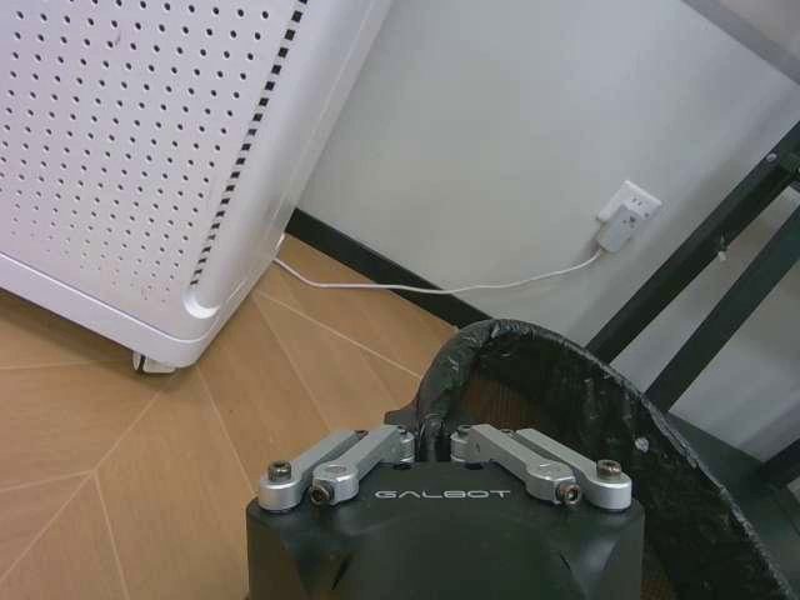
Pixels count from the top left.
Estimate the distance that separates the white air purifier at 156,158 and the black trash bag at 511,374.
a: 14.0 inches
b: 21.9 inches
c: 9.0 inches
a
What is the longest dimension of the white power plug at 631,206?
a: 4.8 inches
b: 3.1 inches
a
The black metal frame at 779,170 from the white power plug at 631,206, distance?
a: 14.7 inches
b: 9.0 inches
b
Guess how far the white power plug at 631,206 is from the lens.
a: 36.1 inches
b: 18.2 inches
a
